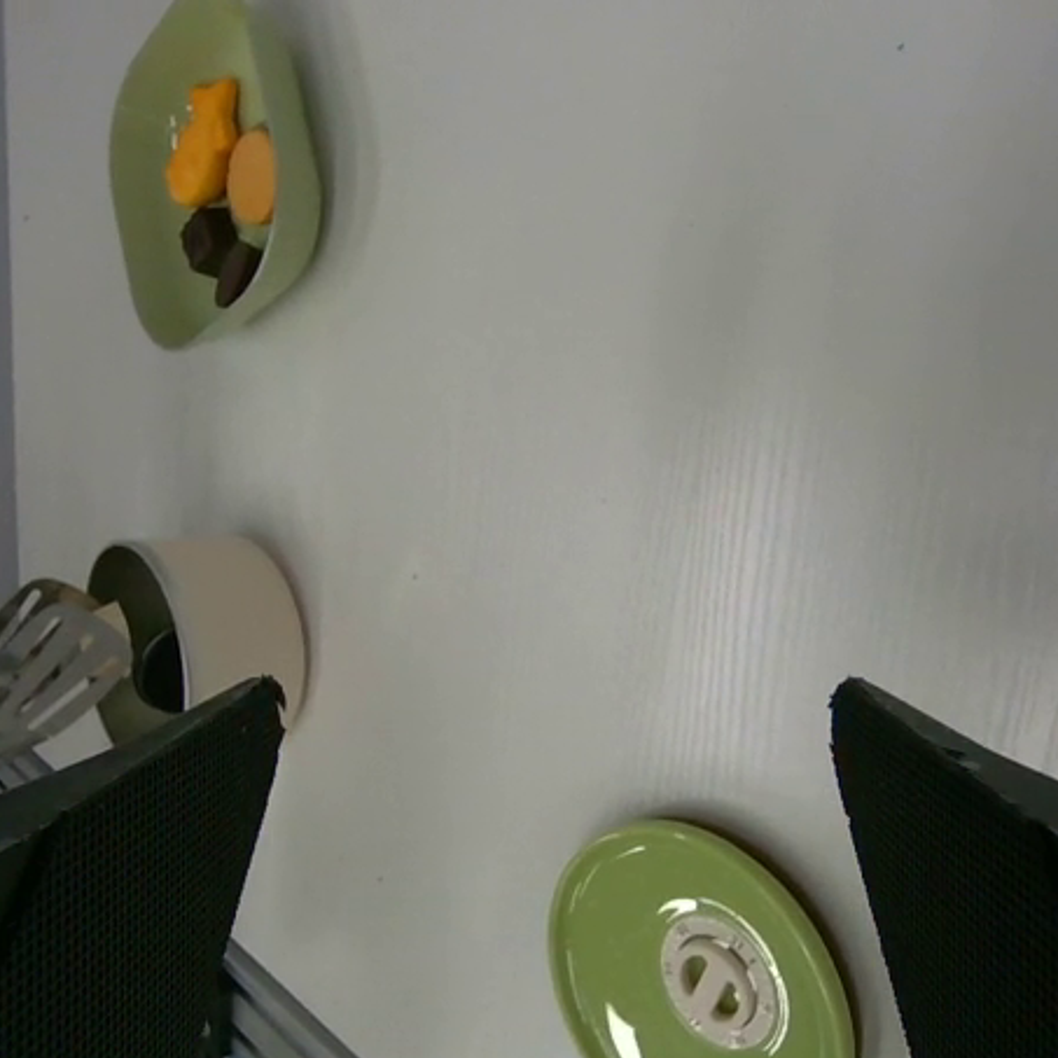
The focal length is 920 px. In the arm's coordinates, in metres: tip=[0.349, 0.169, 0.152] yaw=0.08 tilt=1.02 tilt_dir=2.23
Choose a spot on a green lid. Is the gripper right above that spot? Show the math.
Green lid: pixel (699, 986)
Spot straight below the gripper: (880, 615)
Gap right in the image ≈ -0.053 m
Gap up in the image ≈ -0.124 m
Image right, in the arm's axes = (cos(yaw), sin(yaw)) = (cos(0.08), sin(0.08)) = (0.997, 0.080)
Image up, in the arm's axes = (-sin(yaw), cos(yaw)) = (-0.080, 0.997)
Move = gap right × image right + gap up × image up = -0.053 × (0.997, 0.080) + (-0.124) × (-0.080, 0.997) = (-0.043, -0.128) m
Goal = tip + move = (0.349, 0.169) + (-0.043, -0.128) = (0.306, 0.041) m
Length of the move = √((-0.043)² + (-0.128)²) = 0.135 m
Lined up (within 0.02 m)? 0.135 ≥ 0.02, so no
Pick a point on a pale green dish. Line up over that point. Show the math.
Pale green dish: pixel (206, 40)
Spot straight below the gripper: (880, 615)
Gap right in the image ≈ -0.317 m
Gap up in the image ≈ 0.242 m
Image right, in the arm's axes = (cos(yaw), sin(yaw)) = (cos(0.08), sin(0.08)) = (0.997, 0.080)
Image up, in the arm's axes = (-sin(yaw), cos(yaw)) = (-0.080, 0.997)
Move = gap right × image right + gap up × image up = -0.317 × (0.997, 0.080) + 0.242 × (-0.080, 0.997) = (-0.335, 0.216) m
Goal = tip + move = (0.349, 0.169) + (-0.335, 0.216) = (0.014, 0.385) m
Length of the move = √((-0.335)² + 0.216²) = 0.399 m
Already lined up (within 0.02 m)? 0.399 ≥ 0.02, so no
